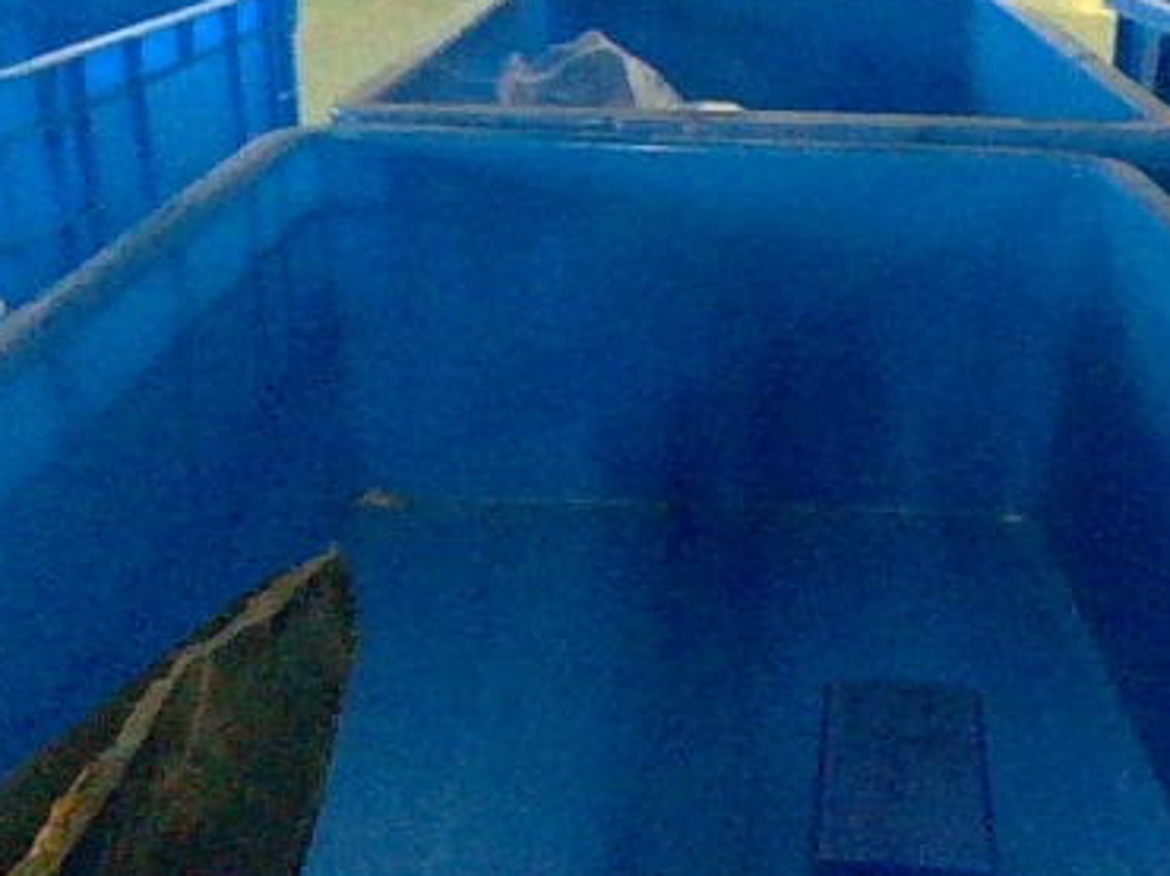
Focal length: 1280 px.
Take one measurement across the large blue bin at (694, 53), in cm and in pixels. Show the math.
Real span ≈ 34.9 cm
Edges: (435, 38), (1124, 79)
Span in the image = √((1124 − 435)² + (79 − 38)²) = 690 px
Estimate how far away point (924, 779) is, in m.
0.323
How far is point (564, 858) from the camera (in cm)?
36.8
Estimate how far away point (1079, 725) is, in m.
0.420
